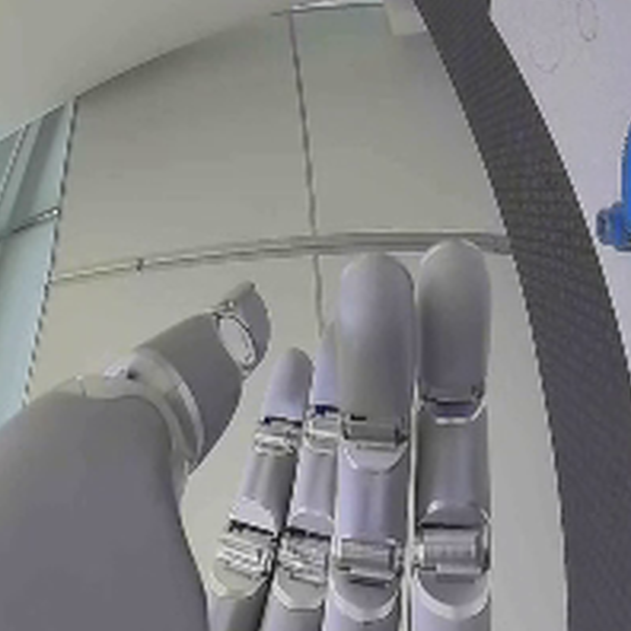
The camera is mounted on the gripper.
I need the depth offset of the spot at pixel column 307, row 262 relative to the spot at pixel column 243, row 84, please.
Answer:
-0.32 m
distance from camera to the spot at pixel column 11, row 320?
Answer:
1.52 m
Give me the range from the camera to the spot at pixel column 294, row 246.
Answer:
1.21 m
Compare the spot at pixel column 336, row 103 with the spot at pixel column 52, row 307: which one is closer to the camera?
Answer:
the spot at pixel column 52, row 307
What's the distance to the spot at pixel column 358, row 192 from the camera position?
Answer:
1.28 m
